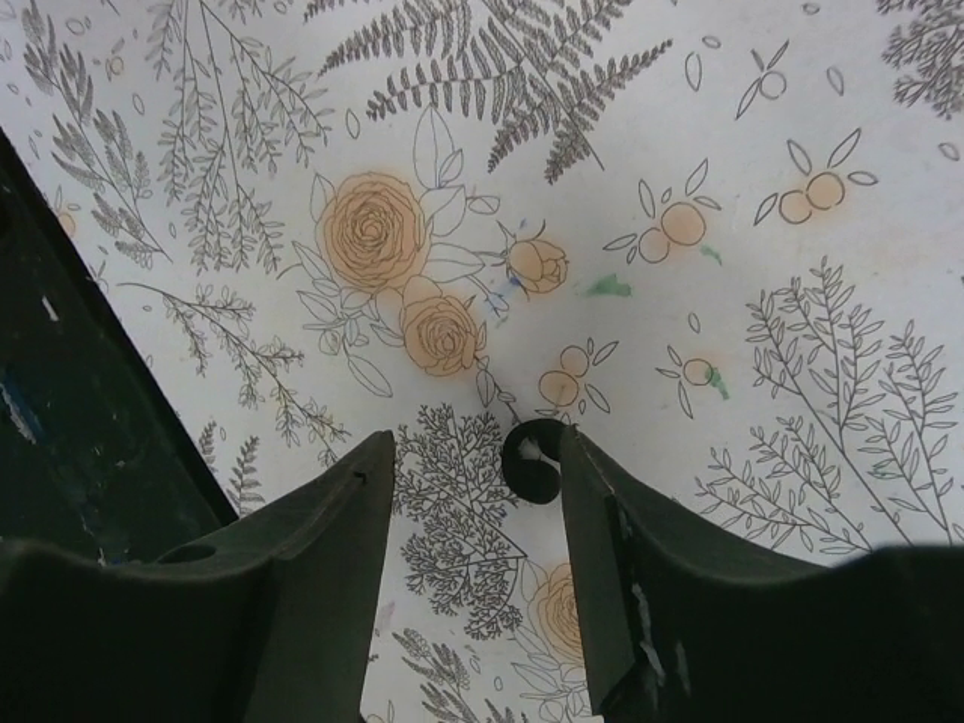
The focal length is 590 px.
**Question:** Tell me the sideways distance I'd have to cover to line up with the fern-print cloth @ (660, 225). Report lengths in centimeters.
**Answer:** 5.2 to the right

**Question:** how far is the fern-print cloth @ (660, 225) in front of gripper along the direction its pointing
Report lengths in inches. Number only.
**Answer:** 2.4

